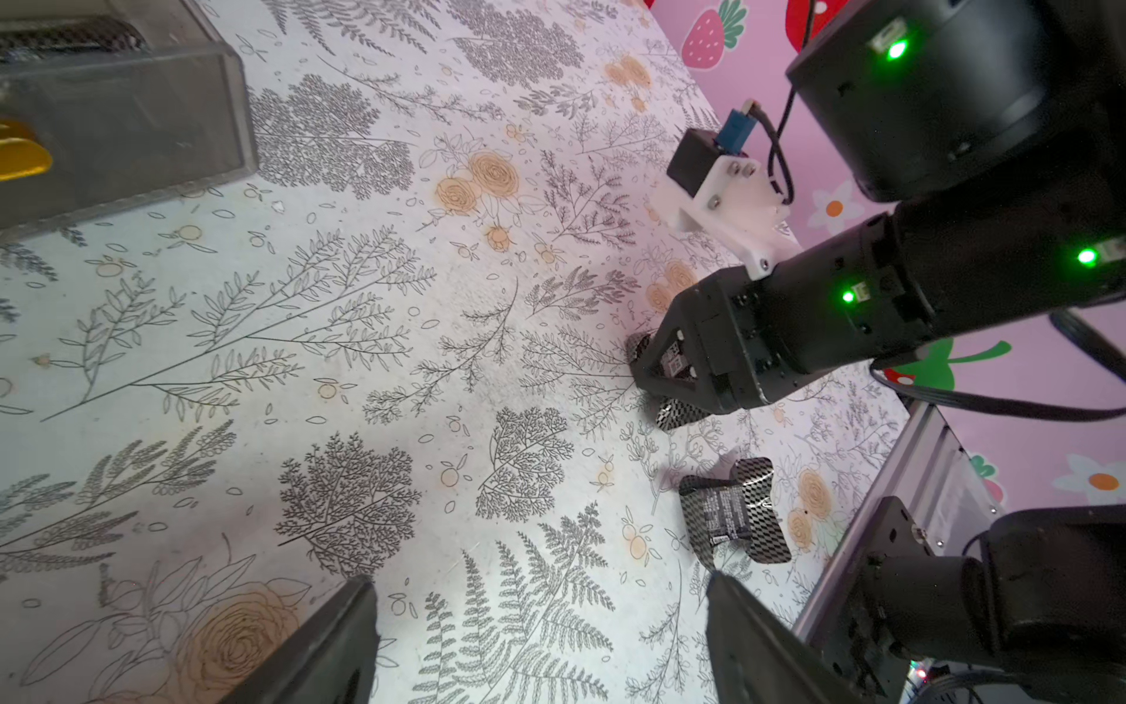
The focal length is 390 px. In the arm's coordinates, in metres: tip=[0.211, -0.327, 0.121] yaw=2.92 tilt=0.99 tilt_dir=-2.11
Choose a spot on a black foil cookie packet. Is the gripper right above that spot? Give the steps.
Black foil cookie packet: at (729, 509)
Going straight down, the gripper lands at: (448, 580)
Error right in the picture ≈ 0.180 m
Error up in the picture ≈ 0.038 m
Picture right, in the arm's axes = (cos(yaw), sin(yaw)) = (cos(2.92), sin(2.92)) = (-0.976, 0.220)
Picture up, in the arm's axes = (-sin(yaw), cos(yaw)) = (-0.220, -0.976)
Move = error right × picture right + error up × picture up = 0.180 × (-0.976, 0.220) + 0.038 × (-0.220, -0.976) = (-0.184, 0.003) m
New position = tip + move = (0.211, -0.327) + (-0.184, 0.003) = (0.027, -0.324) m
Distance to move = √((-0.184)² + 0.003²) = 0.184 m
Lined up (within 0.02 m)? 0.184 ≥ 0.02, so no
